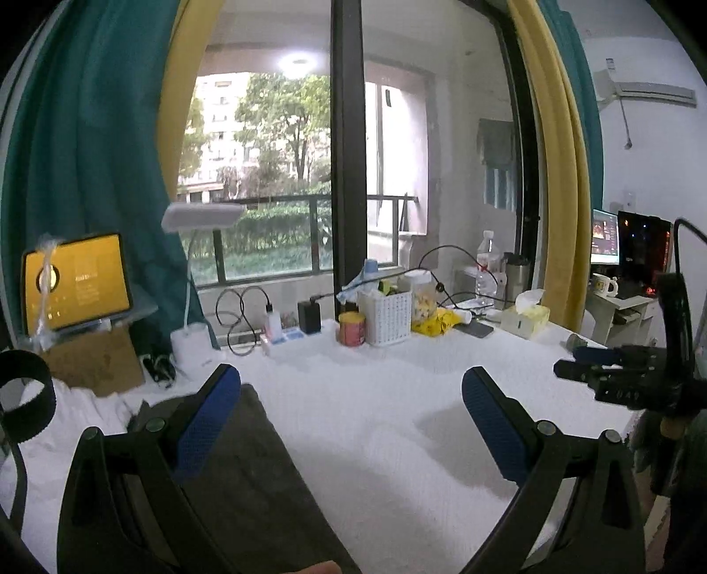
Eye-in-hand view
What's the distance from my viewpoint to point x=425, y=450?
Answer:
0.271 meters
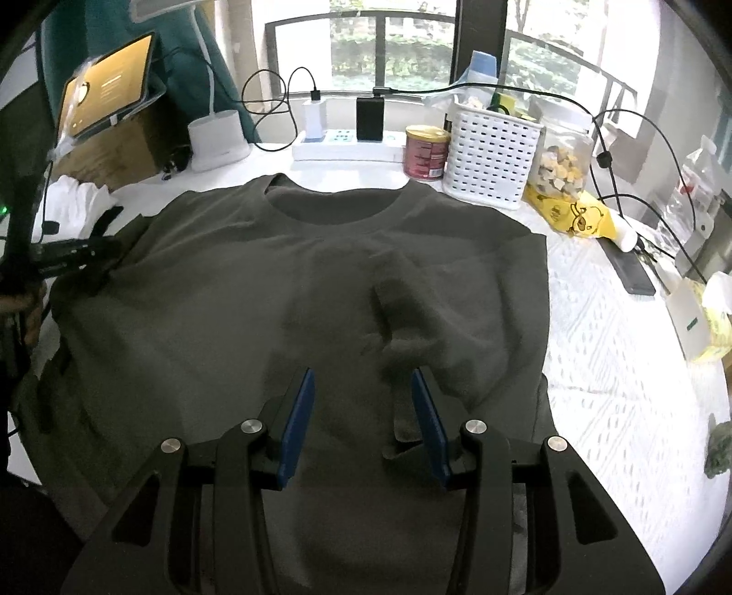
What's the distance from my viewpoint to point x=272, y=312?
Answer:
0.204 meters
